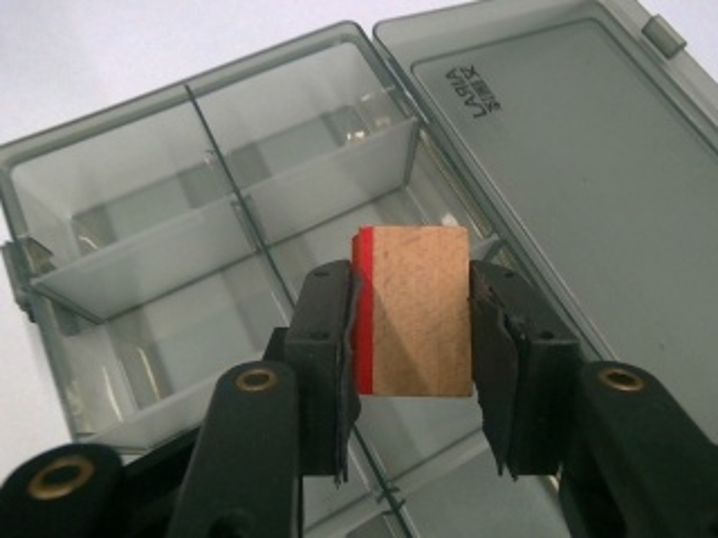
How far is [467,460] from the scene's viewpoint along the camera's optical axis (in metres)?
0.160

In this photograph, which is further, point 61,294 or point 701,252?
point 701,252

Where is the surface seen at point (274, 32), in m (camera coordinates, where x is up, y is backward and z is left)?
(0.110, -0.226, 0.039)

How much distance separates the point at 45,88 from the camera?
8.34 inches

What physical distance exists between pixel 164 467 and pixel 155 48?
21.1cm

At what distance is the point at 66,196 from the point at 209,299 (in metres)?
0.065

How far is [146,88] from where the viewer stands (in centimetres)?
21.3

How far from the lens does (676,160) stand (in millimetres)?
195

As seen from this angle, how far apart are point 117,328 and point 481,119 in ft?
0.509

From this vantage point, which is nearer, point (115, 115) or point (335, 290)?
point (335, 290)

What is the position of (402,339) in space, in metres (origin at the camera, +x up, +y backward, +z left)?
(-0.012, -0.086, -0.008)

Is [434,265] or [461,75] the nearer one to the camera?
[434,265]

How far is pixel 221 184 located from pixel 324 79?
5.8cm

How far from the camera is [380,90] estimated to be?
20.5 centimetres

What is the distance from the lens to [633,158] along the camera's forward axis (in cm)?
19.5

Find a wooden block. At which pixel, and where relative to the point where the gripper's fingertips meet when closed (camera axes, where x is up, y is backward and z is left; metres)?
(413, 310), offset (0.001, 0.027, 0.001)

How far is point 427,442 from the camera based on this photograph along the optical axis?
0.542 feet

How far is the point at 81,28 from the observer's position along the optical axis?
225 millimetres
